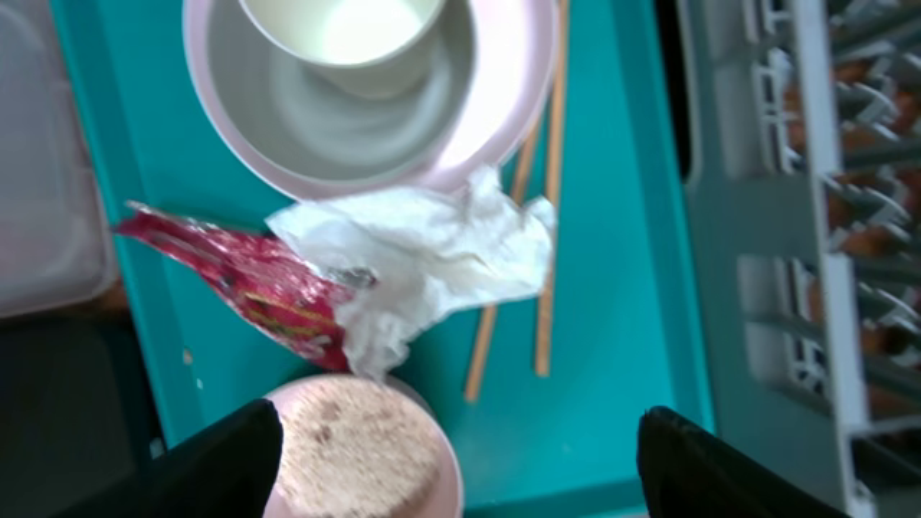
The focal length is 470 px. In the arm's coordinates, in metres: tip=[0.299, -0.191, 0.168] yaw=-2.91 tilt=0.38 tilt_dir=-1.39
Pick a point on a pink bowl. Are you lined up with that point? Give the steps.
Pink bowl: pixel (452, 479)
Where the gripper would land: (454, 310)
Gap right in the picture ≈ 0.000 m
Gap up in the picture ≈ -0.091 m
Picture right, in the arm's axes = (cos(yaw), sin(yaw)) = (cos(-2.91), sin(-2.91)) = (-0.973, -0.230)
Picture up, in the arm's axes = (-sin(yaw), cos(yaw)) = (0.230, -0.973)
Move = gap right × picture right + gap up × picture up = 0.000 × (-0.973, -0.230) + (-0.091) × (0.230, -0.973) = (-0.021, 0.089) m
Target = tip + move = (0.299, -0.191) + (-0.021, 0.089) = (0.278, -0.102) m
Distance to move = √((-0.021)² + 0.089²) = 0.091 m
Lined up (within 0.02 m)? 0.091 ≥ 0.02, so no
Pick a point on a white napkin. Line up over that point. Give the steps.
White napkin: pixel (455, 251)
Where the gripper would land: (454, 310)
Gap right in the picture ≈ 0.001 m
Gap up in the picture ≈ 0.029 m
Picture right, in the arm's axes = (cos(yaw), sin(yaw)) = (cos(-2.91), sin(-2.91)) = (-0.973, -0.230)
Picture up, in the arm's axes = (-sin(yaw), cos(yaw)) = (0.230, -0.973)
Move = gap right × picture right + gap up × picture up = 0.001 × (-0.973, -0.230) + 0.029 × (0.230, -0.973) = (0.006, -0.028) m
Target = tip + move = (0.299, -0.191) + (0.006, -0.028) = (0.305, -0.219) m
Distance to move = √(0.006² + (-0.028)²) = 0.029 m
Lined up already (within 0.02 m)? 0.029 ≥ 0.02, so no
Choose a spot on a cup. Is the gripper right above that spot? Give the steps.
Cup: pixel (363, 41)
Where the gripper would land: (454, 310)
Gap right in the picture ≈ -0.032 m
Gap up in the picture ≈ 0.105 m
Picture right, in the arm's axes = (cos(yaw), sin(yaw)) = (cos(-2.91), sin(-2.91)) = (-0.973, -0.230)
Picture up, in the arm's axes = (-sin(yaw), cos(yaw)) = (0.230, -0.973)
Move = gap right × picture right + gap up × picture up = -0.032 × (-0.973, -0.230) + 0.105 × (0.230, -0.973) = (0.055, -0.095) m
Target = tip + move = (0.299, -0.191) + (0.055, -0.095) = (0.354, -0.286) m
Distance to move = √(0.055² + (-0.095)²) = 0.110 m
Lined up (within 0.02 m)? 0.110 ≥ 0.02, so no
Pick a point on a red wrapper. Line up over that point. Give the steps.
Red wrapper: pixel (277, 292)
Where the gripper would land: (454, 310)
Gap right in the picture ≈ -0.093 m
Gap up in the picture ≈ 0.005 m
Picture right, in the arm's axes = (cos(yaw), sin(yaw)) = (cos(-2.91), sin(-2.91)) = (-0.973, -0.230)
Picture up, in the arm's axes = (-sin(yaw), cos(yaw)) = (0.230, -0.973)
Move = gap right × picture right + gap up × picture up = -0.093 × (-0.973, -0.230) + 0.005 × (0.230, -0.973) = (0.092, 0.017) m
Target = tip + move = (0.299, -0.191) + (0.092, 0.017) = (0.391, -0.174) m
Distance to move = √(0.092² + 0.017²) = 0.094 m
Lined up already (within 0.02 m)? 0.094 ≥ 0.02, so no
